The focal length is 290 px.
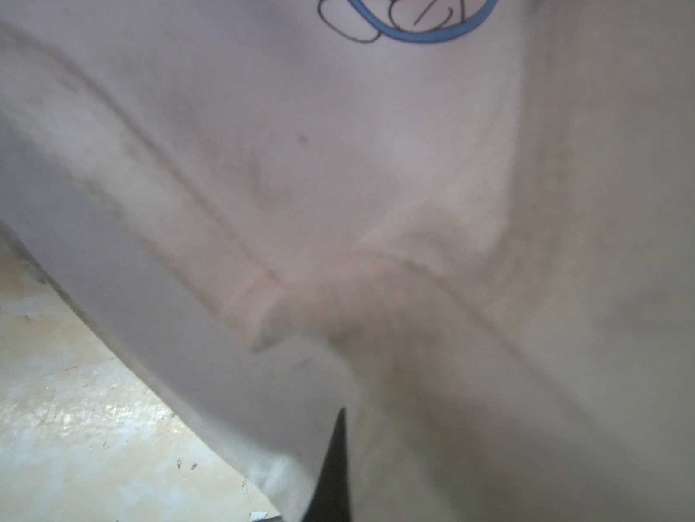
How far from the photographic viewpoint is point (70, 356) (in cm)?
16.8

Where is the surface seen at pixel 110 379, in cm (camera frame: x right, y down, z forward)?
(-14.2, 6.6, 17.8)

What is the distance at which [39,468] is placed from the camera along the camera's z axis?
163 mm

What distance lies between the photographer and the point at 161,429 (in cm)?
19.5

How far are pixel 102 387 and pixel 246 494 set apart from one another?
0.130 metres

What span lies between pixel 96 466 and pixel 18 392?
0.058 metres

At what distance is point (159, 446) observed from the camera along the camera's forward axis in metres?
0.194

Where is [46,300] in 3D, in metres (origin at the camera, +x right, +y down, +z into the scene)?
(-0.162, 0.020, 0.161)

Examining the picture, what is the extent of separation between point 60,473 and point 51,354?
0.064m

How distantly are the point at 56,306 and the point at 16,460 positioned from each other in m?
0.076

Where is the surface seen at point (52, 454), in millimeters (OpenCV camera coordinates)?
(-163, 100, 166)

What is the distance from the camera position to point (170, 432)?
0.198 meters

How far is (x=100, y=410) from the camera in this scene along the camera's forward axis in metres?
0.177

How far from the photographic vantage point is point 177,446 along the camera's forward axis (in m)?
0.200

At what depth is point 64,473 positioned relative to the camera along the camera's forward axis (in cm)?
16.9

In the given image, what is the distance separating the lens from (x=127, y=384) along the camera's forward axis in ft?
0.601
